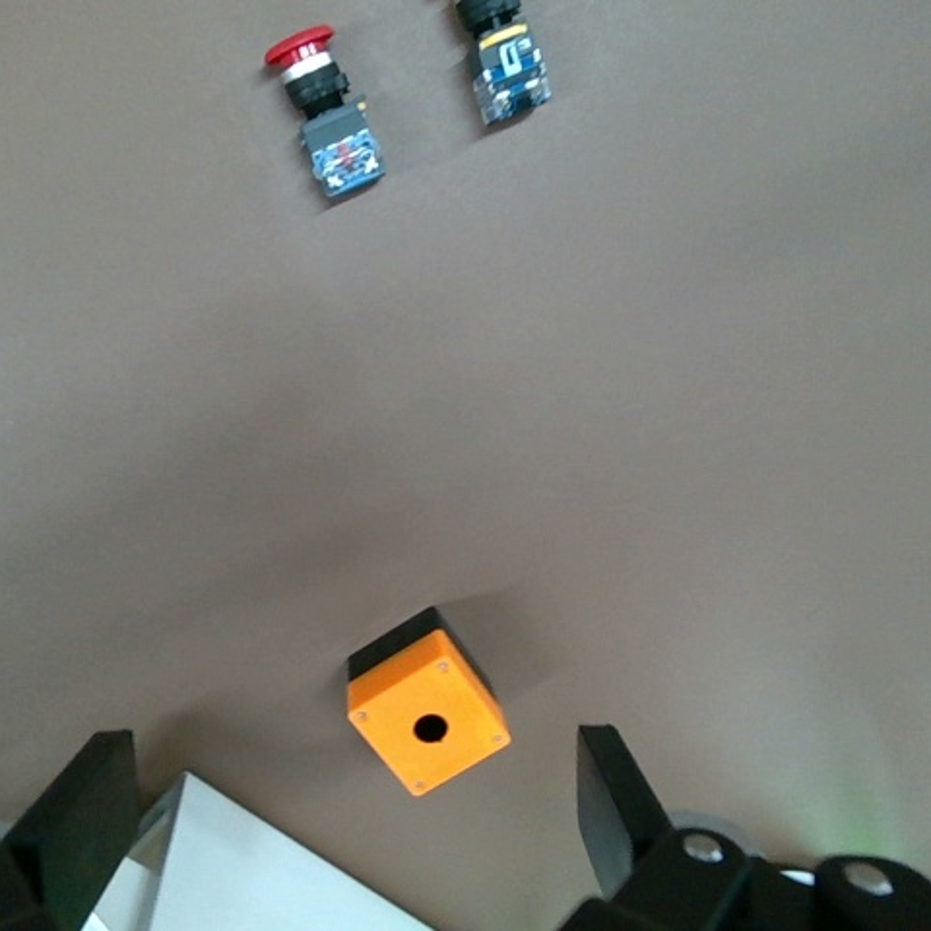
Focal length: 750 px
Check whether the orange box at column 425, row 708 sits less than 0.7 metres away from the jaw tips.
Answer:
Yep.
Must the jaws be moved left so they line up with the red-capped button?
Answer:
Yep.
How far must the end effector move forward until its tips are level with the red-capped button, in m?
Answer:
0.230
Along the hand's up/down axis, how far is the red-capped button from the gripper's pointing line, in m?
Answer:
up by 0.242
